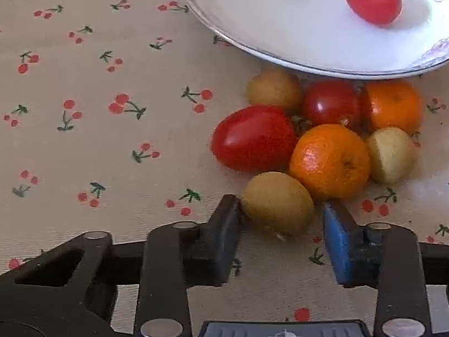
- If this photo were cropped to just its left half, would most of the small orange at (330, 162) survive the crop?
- no
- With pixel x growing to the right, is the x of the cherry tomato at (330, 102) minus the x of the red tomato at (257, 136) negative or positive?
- positive
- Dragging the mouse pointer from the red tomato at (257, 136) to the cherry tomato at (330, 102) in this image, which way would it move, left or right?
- right
